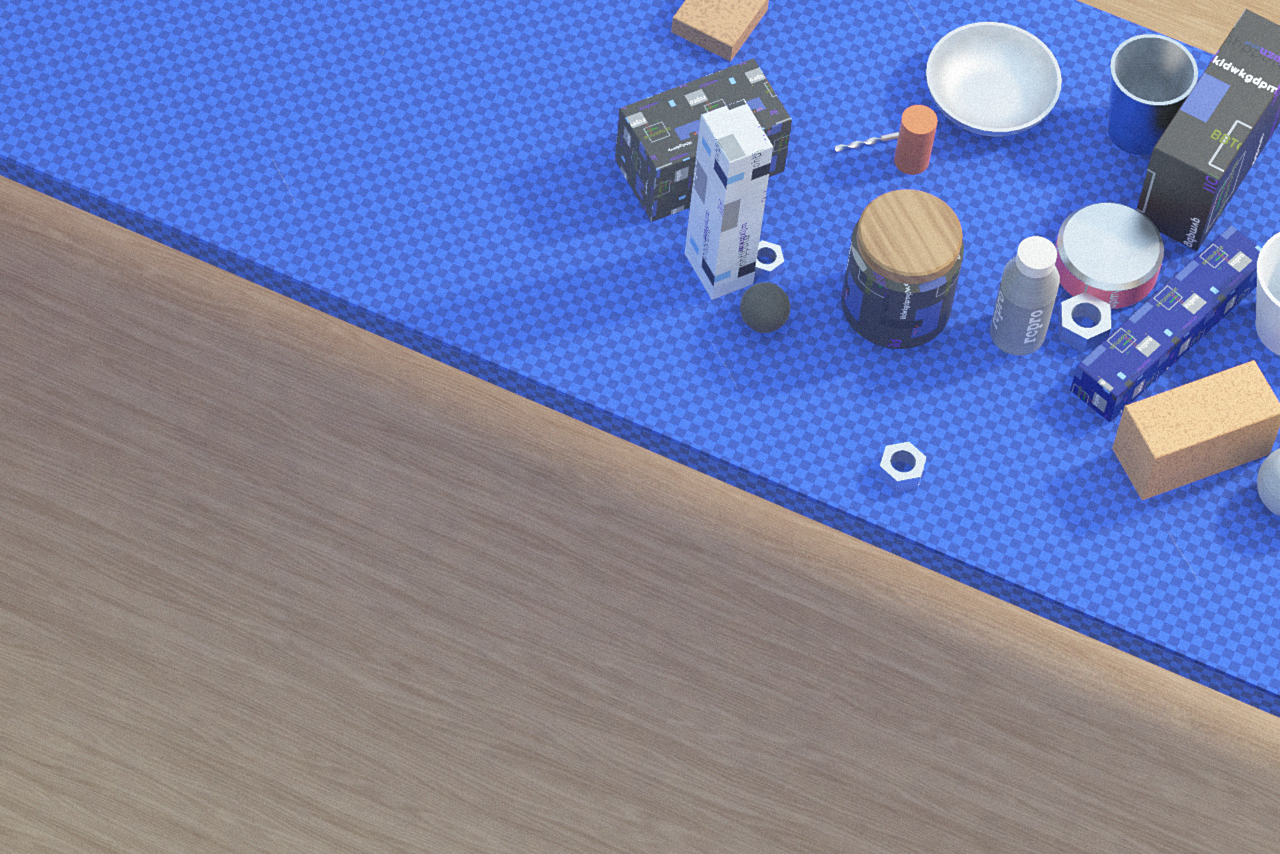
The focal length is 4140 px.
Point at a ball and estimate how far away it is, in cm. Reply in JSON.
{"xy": [765, 307], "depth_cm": 322.8}
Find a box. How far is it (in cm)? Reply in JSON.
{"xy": [728, 198], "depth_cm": 315.4}
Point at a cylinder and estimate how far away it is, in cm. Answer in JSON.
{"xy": [915, 139], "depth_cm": 330.5}
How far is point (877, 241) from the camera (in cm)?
318.2
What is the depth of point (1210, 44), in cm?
419.9
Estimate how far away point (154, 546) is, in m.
3.824
